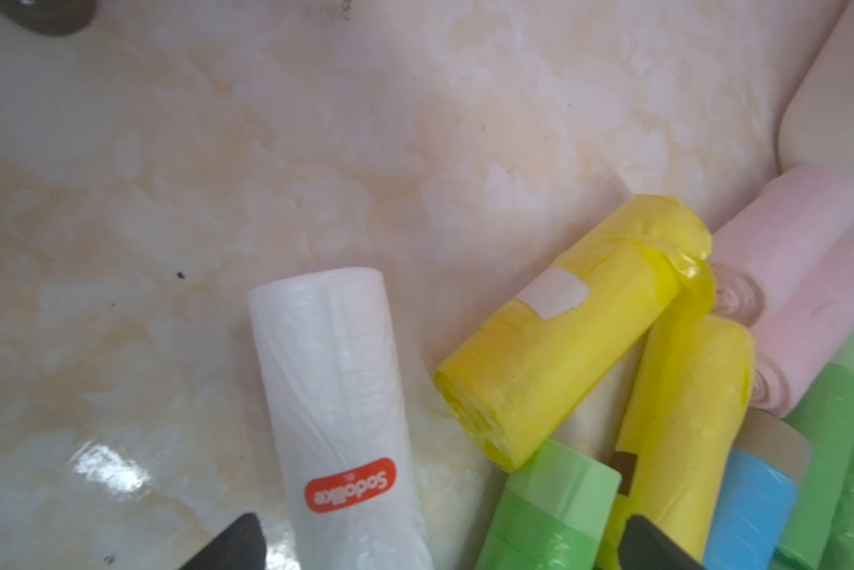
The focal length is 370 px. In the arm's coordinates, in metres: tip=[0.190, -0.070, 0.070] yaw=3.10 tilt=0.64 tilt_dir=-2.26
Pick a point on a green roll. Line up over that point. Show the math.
Green roll: at (541, 546)
Spot straight below the gripper: (409, 496)
Offset right in the image: about 0.053 m
Offset up in the image: about -0.027 m
Image right, in the arm's axes = (cos(yaw), sin(yaw)) = (cos(3.10), sin(3.10)) = (-0.999, 0.042)
Image up, in the arm's axes = (-sin(yaw), cos(yaw)) = (-0.042, -0.999)
Move = offset right * image right + offset up * image up = 0.053 * (-0.999, 0.042) + (-0.027) * (-0.042, -0.999) = (-0.052, 0.029) m
Goal = tip + move = (0.190, -0.070) + (-0.052, 0.029) = (0.138, -0.041) m
Distance to move = sqrt((-0.052)^2 + 0.029^2) = 0.060 m
Lined up before the move (within 0.02 m)? 0.060 >= 0.02, so no
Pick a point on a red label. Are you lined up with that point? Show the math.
Red label: at (351, 486)
Spot straight below the gripper: (409, 496)
Offset right in the image: about -0.018 m
Offset up in the image: about 0.006 m
Image right, in the arm's axes = (cos(yaw), sin(yaw)) = (cos(3.10), sin(3.10)) = (-0.999, 0.042)
Image up, in the arm's axes = (-sin(yaw), cos(yaw)) = (-0.042, -0.999)
Move = offset right * image right + offset up * image up = -0.018 * (-0.999, 0.042) + 0.006 * (-0.042, -0.999) = (0.018, -0.007) m
Goal = tip + move = (0.190, -0.070) + (0.018, -0.007) = (0.208, -0.077) m
Distance to move = sqrt(0.018^2 + (-0.007)^2) = 0.019 m
Lined up (within 0.02 m)? 0.019 < 0.02, so yes
